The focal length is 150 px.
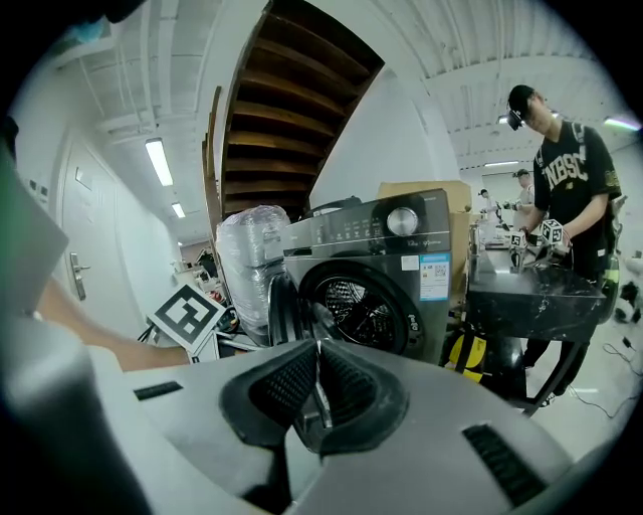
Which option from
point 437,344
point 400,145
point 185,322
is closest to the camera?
point 185,322

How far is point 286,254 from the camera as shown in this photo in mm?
624

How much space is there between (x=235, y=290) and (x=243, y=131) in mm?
1425

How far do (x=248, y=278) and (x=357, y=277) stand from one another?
2.747ft

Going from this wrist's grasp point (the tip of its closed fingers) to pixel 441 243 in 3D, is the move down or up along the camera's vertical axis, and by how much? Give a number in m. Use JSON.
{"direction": "up", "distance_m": 0.092}

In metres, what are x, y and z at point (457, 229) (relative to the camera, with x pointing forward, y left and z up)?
(0.613, -0.698, 0.165)

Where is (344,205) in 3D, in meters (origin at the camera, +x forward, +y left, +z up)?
(1.331, -0.211, 0.516)

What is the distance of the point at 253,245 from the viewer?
39.11 inches

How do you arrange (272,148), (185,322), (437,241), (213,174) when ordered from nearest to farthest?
(185,322) < (437,241) < (272,148) < (213,174)

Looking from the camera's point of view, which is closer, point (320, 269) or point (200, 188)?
point (320, 269)

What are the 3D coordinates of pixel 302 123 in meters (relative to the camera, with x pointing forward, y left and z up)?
(1.216, 0.184, 1.408)

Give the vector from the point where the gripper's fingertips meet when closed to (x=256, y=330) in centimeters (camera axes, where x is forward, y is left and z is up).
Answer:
(93.5, 47.9, -46.4)

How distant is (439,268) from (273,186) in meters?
1.951

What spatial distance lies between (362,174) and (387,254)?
1.505 metres

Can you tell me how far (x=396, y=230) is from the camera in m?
0.312

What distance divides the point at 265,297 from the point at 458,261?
1.239m

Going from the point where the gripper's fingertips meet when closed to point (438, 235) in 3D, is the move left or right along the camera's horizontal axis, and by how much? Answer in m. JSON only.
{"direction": "right", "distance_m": 0.258}

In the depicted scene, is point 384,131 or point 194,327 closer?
point 194,327

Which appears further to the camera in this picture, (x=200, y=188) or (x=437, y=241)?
(x=200, y=188)

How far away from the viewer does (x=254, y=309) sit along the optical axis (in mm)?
1014

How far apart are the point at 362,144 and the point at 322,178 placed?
70.9cm

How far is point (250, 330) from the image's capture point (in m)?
1.097

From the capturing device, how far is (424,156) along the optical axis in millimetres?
1025

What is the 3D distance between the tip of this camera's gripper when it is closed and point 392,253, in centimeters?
30.3

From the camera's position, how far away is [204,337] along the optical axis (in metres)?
0.124

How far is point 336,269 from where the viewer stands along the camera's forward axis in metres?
0.464

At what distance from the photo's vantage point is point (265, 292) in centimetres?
102.5
